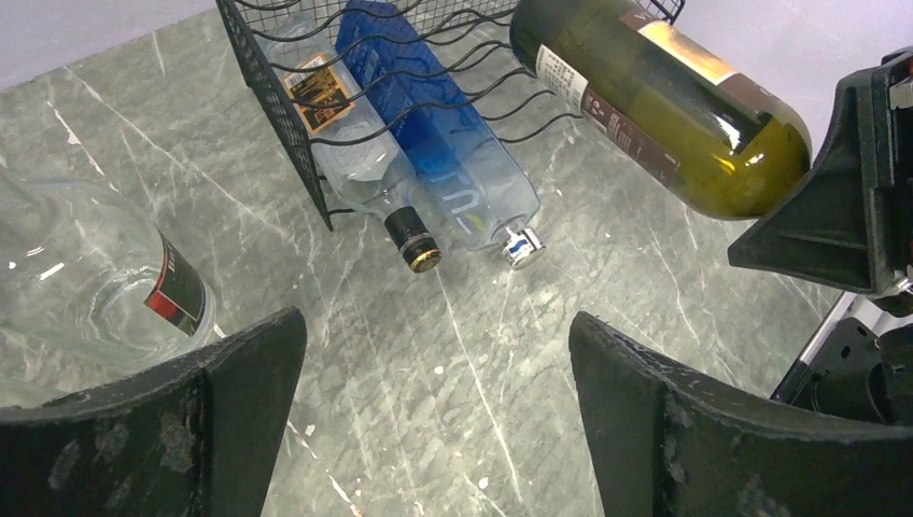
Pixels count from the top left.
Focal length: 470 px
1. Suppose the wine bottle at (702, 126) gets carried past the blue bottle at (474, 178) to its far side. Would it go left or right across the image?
Left
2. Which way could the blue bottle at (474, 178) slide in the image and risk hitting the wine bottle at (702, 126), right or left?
Right
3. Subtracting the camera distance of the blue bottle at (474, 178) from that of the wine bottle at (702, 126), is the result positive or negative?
Negative
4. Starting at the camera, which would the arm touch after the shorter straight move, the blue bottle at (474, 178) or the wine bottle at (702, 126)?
The wine bottle
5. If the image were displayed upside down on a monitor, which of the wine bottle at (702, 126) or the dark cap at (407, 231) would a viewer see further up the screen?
The dark cap
